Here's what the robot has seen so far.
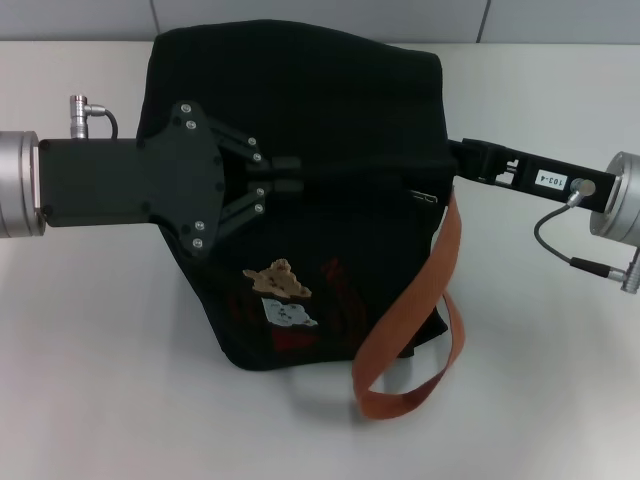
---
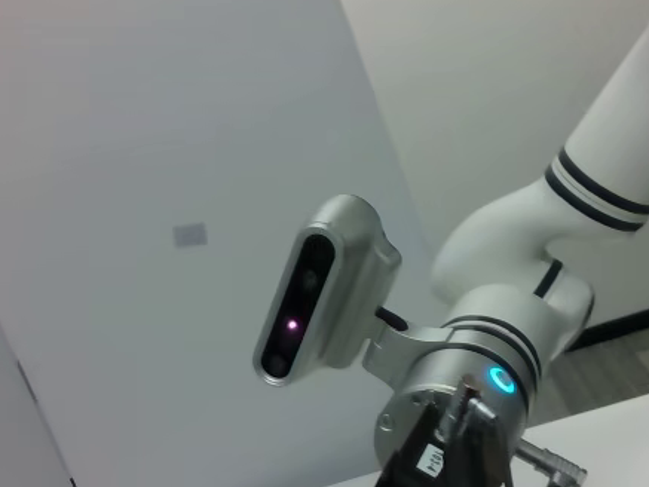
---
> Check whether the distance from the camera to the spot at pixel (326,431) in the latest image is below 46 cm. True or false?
false
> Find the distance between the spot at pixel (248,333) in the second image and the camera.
That's 84.1 cm.
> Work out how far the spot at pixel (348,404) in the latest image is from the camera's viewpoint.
I'd say 85.1 cm.
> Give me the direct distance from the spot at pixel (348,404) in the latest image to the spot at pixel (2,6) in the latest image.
Around 47.4 cm.
